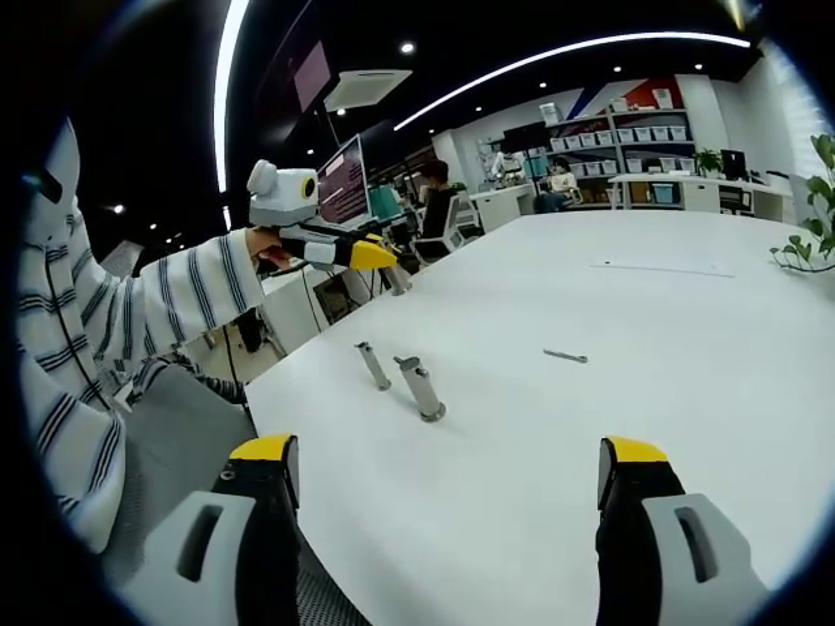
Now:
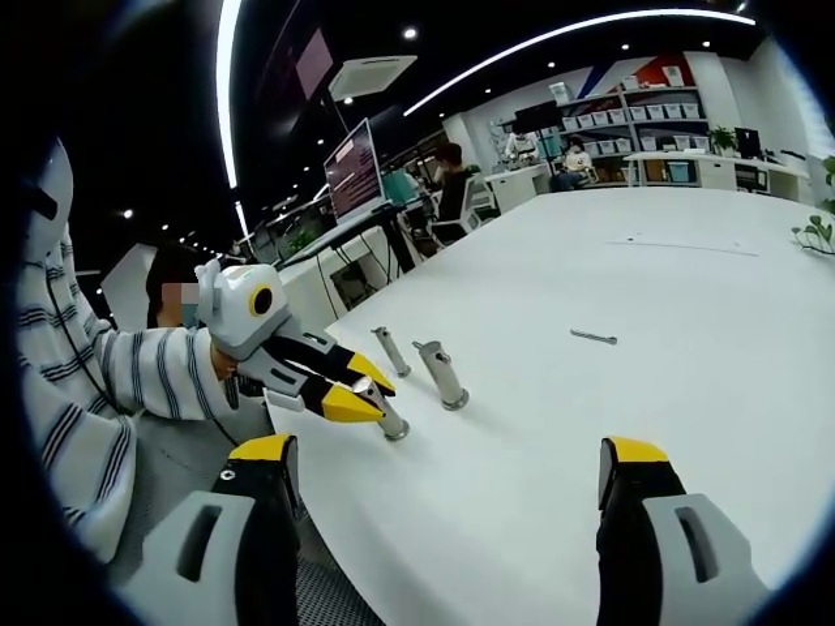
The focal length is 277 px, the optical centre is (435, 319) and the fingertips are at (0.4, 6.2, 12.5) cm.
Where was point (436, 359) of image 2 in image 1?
[415, 373]
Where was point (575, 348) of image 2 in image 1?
[550, 366]
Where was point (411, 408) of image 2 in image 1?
[390, 419]
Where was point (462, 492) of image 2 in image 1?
[440, 497]
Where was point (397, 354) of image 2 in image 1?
[378, 368]
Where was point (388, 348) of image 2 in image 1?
[369, 363]
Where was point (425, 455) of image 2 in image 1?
[406, 464]
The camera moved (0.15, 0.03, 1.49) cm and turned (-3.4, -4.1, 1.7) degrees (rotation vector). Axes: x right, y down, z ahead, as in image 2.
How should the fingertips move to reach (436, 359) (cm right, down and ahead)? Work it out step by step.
Match in image 1: (415, 373)
Lens distortion: small
Corrected for the turn = (415, 373) rotated by (3.4, 4.1, -1.7) degrees = (436, 356)
Shift in y = 356 − 359 = -3 px, too small to triangulate
Depth ≈ 21.7 cm
Right of the camera = (x − centre x) × depth ÷ focal length = (436 − 435) × 21.7 ÷ 277 = 0.1 cm
Down from the camera = (y − centre y) × depth ÷ focal length = (359 − 319) × 21.7 ÷ 277 = 3.1 cm
From the fingertips = (right, down, depth) − fingertips = (0.1, 3.1, 21.7) − (0.4, 6.2, 12.5) = (-0.3, -3.1, 9.2) cm
Between the fingers? no
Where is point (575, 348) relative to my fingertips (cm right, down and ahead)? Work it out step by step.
Match in image 1: (550, 366)
Lens distortion: small
Corrected for the turn = (550, 366) rotated by (3.4, 4.1, -1.7) degrees = (574, 347)
Shift in x = 574 − 575 = -1 px, too small to triangulate
Depth ≈ 24.5 cm
Right of the camera ≈ 13.7 cm
Down from the camera ≈ 2.9 cm
From the fingertips = (right, down, depth) − fingertips = (13.7, 2.9, 24.5) − (0.4, 6.2, 12.5) = (13.3, -3.3, 12.0) cm
Between the fingers? no
